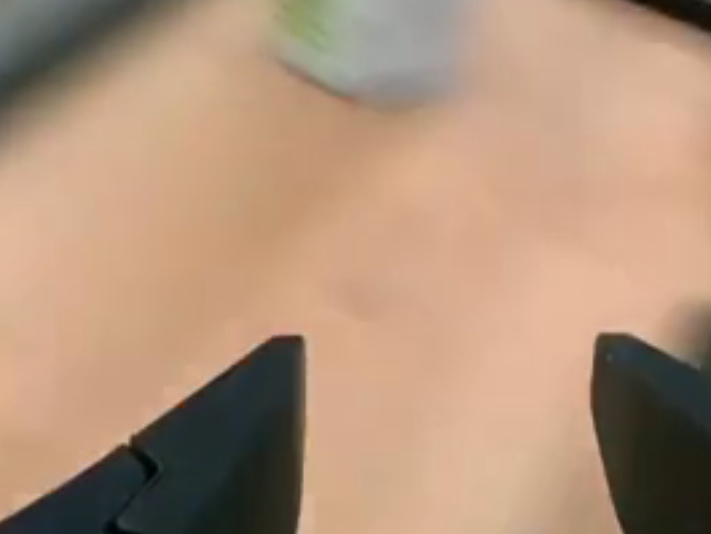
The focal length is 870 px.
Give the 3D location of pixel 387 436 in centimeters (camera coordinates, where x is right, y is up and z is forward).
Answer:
(1.2, -6.5, 34.0)

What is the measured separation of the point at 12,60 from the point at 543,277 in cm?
28.0

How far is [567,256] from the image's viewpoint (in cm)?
41.2

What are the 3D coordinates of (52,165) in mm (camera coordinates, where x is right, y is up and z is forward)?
(-143, 48, 408)

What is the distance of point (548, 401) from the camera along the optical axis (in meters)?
0.359

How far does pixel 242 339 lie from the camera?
1.181ft

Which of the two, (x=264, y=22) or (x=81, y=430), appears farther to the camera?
(x=264, y=22)

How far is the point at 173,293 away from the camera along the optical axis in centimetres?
37.0

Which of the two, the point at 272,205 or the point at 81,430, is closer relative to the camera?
the point at 81,430

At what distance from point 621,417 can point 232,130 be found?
0.364 meters

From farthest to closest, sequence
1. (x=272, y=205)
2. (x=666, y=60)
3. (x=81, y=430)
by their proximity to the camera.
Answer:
1. (x=666, y=60)
2. (x=272, y=205)
3. (x=81, y=430)

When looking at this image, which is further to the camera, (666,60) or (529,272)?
(666,60)

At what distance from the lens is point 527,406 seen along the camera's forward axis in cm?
35.6

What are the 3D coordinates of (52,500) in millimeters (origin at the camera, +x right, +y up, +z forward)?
(-23, -18, 67)

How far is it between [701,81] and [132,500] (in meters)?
0.517

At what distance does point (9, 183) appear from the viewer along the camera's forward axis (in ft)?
1.303

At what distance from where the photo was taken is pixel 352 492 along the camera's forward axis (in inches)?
12.75

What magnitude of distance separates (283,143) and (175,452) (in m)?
0.371

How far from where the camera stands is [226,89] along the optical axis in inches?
17.98

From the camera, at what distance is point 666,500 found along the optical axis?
0.281ft

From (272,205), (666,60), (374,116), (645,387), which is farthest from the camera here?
(666,60)

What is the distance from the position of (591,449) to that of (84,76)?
1.009ft

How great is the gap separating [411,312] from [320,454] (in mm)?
79
